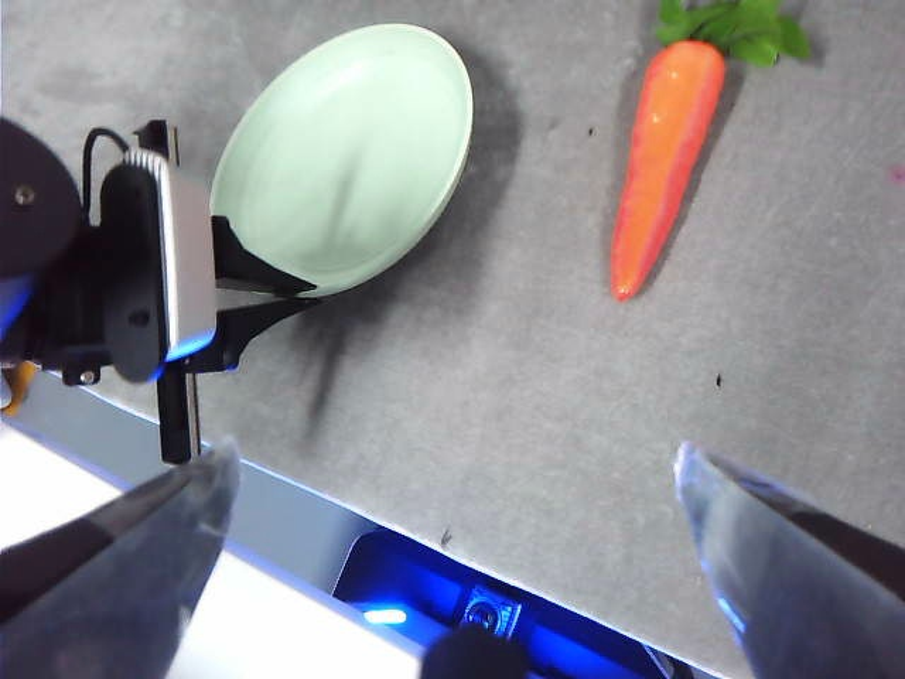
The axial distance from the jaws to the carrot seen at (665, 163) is 22.4 centimetres.
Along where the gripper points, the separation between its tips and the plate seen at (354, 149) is 33.7 centimetres.
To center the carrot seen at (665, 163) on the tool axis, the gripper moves 10.4 centimetres right and 3.7 centimetres up.
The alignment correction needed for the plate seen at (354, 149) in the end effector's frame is 7.4 centimetres left and 3.5 centimetres up.
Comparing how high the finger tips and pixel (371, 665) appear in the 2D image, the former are higher.
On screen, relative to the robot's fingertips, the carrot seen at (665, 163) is higher.
